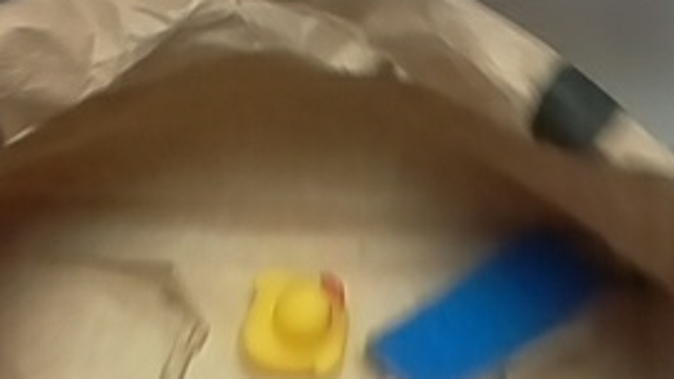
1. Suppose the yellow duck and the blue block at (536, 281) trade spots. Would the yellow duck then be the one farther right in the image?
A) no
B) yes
B)
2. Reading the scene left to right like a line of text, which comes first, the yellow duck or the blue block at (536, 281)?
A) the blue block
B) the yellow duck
B)
